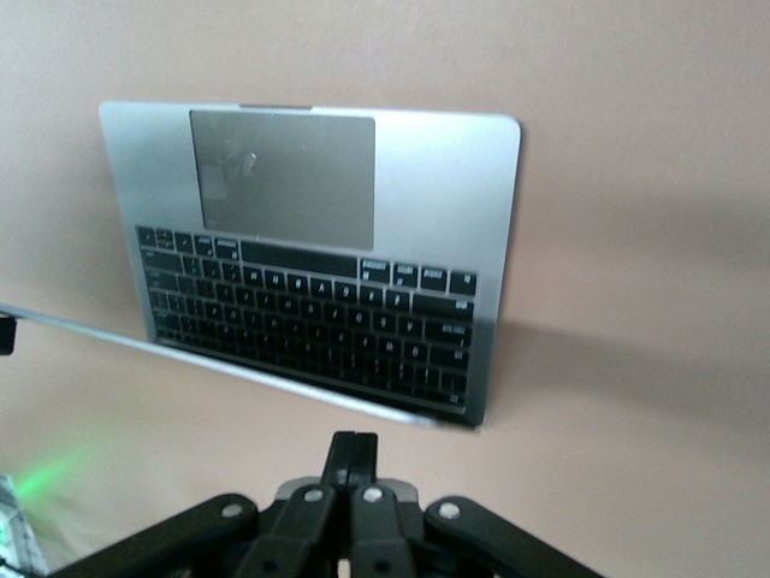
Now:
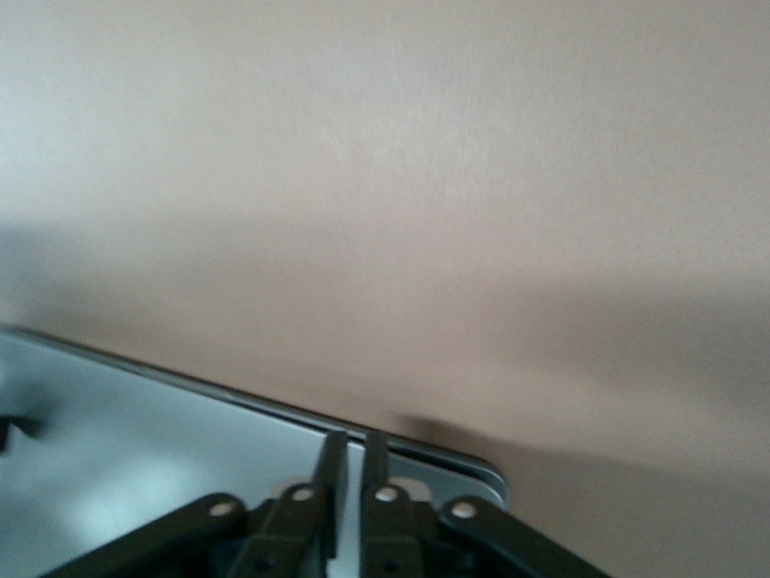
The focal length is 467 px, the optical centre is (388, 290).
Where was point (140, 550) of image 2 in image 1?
on the gripper
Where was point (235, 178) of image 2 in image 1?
out of view
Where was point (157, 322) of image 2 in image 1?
[247, 65]
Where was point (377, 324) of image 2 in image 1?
[421, 23]
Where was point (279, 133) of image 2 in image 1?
out of view
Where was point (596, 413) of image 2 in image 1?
[579, 56]
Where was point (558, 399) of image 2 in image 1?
[553, 51]
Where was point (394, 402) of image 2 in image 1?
[436, 84]
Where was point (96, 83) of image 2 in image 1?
out of view
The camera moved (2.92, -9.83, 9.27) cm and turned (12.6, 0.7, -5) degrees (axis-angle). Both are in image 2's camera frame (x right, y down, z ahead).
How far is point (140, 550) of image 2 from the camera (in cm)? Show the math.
Match in image 1: it moves with the camera, so can't triangulate
Depth ≈ 9.5 cm
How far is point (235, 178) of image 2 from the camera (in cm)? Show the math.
Match in image 1: out of view, so can't triangulate
Depth ≈ 19.6 cm
